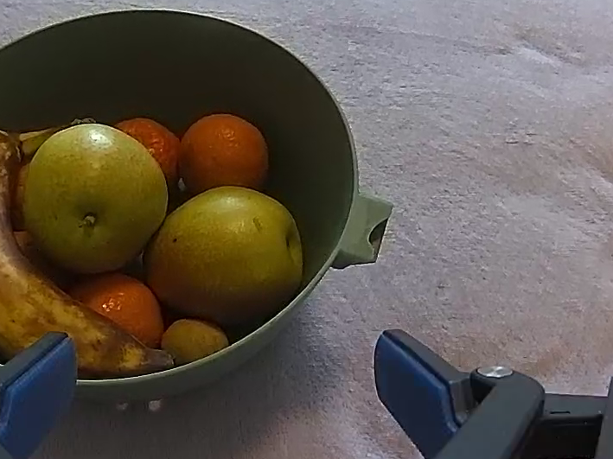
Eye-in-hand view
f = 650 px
I'd like to know the width of the yellow-green fruit seen at (x=222, y=258).
Options: 6 cm | 12 cm
6 cm
Of the banana seen at (x=2, y=296) and the matte green bowl seen at (x=169, y=66), which lies nearer to the camera?
Options: the banana | the matte green bowl
the banana
